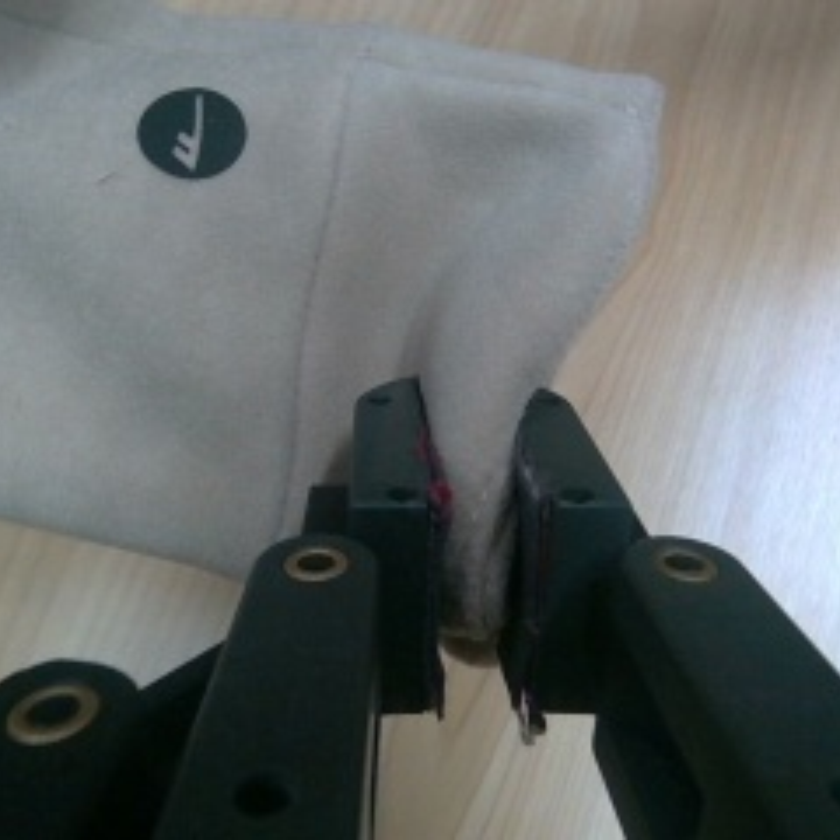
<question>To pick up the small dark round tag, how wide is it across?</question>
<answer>It's about 28 mm across.</answer>
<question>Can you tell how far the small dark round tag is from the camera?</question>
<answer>It's roughly 188 mm from the lens.</answer>
